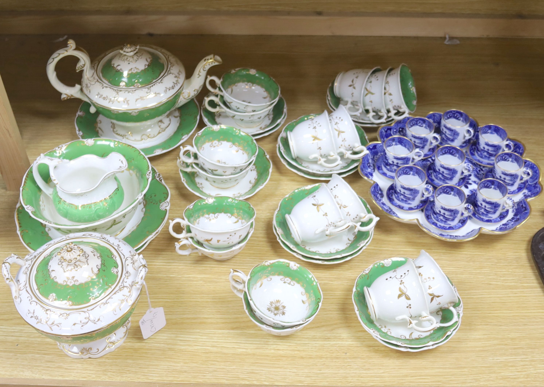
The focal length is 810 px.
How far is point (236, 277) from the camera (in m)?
1.020
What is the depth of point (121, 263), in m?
0.928
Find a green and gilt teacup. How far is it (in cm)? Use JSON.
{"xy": [246, 89], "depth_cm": 128.4}
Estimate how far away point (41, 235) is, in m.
1.052
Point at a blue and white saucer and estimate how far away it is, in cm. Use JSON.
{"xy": [438, 225], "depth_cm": 109.1}
